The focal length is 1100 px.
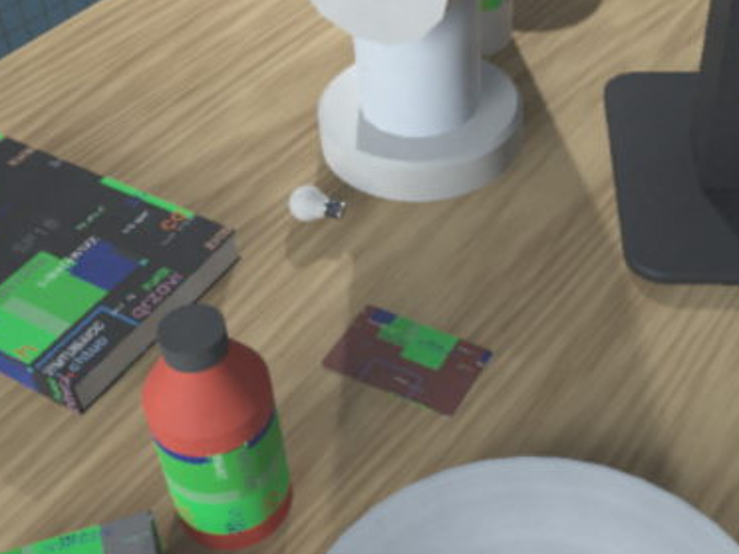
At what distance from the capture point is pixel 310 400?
62.7cm

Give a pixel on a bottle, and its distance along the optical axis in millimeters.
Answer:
[217, 431], 499 millimeters

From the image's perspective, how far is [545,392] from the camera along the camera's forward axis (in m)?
0.618

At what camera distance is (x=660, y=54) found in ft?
2.772

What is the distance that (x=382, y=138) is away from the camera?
2.415ft

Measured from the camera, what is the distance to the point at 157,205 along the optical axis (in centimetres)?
71.9

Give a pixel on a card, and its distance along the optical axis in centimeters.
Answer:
[408, 360], 64.1 centimeters

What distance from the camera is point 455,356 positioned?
2.102 feet

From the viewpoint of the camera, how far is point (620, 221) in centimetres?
70.1

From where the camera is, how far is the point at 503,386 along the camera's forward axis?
623 mm
